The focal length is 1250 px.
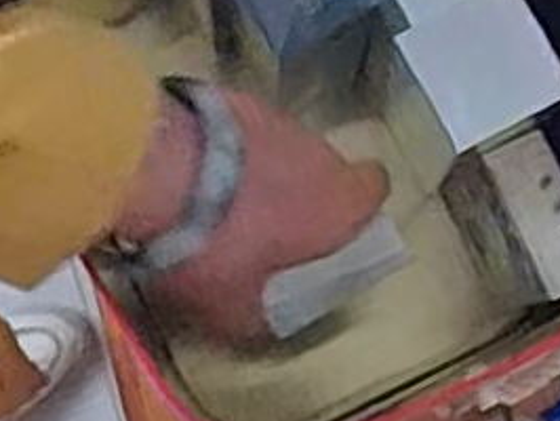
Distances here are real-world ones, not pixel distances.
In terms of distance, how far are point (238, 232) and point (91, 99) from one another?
3.12 inches

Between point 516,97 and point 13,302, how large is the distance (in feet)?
2.91

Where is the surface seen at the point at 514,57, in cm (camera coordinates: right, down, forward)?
(9.0, -5.8, 47.8)

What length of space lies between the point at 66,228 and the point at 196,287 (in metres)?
0.06

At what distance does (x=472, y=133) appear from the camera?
47.6cm

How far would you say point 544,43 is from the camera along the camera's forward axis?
476 millimetres

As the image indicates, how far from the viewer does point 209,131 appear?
0.39m

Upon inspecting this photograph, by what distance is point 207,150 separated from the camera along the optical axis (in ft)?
1.27

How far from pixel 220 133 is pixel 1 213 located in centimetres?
7.3

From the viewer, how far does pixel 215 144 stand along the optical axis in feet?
1.27

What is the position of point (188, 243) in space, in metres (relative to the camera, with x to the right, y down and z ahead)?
(-0.029, 0.010, 0.393)

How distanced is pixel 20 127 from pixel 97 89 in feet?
0.08

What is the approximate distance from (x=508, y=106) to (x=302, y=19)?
10.3cm

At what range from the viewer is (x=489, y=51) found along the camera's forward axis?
1.577 feet

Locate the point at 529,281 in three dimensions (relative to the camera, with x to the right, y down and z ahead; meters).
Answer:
(0.106, 0.030, 0.534)

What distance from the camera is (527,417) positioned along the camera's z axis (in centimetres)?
63.8

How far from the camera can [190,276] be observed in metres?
0.41

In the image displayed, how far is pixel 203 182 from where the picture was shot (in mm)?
387
